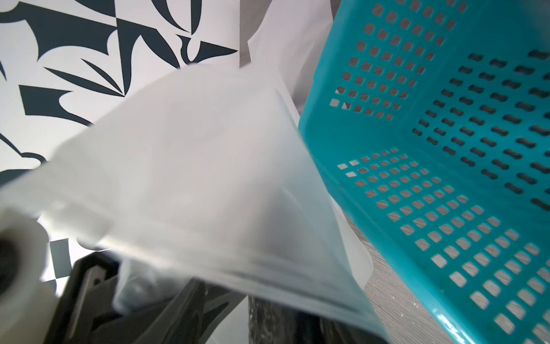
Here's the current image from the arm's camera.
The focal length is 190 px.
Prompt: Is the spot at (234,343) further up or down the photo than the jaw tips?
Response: Down.

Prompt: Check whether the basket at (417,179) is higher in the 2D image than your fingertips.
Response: Yes.

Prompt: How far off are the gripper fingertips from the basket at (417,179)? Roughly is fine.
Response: 0.15 m.

